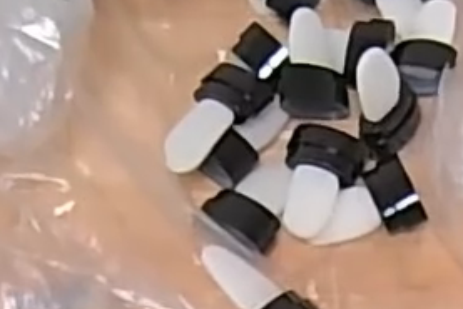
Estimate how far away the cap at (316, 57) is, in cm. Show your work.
Edges: (306, 8), (313, 121)
Physical size ≈ 5.0 cm
Apparent size = √((313 - 306)² + (121 - 8)²) = 113 px
Focal length ≈ 990 px
Depth = focal length · physical size / apparent size = 990 · 5.0 / 113 = 43.8 cm
